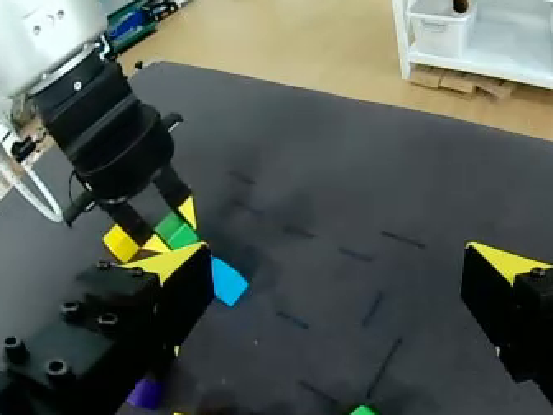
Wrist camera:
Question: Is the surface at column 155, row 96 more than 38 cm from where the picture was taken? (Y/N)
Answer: Y

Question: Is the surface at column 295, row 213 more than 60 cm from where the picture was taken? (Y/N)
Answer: N

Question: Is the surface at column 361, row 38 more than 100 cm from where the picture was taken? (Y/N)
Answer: Y

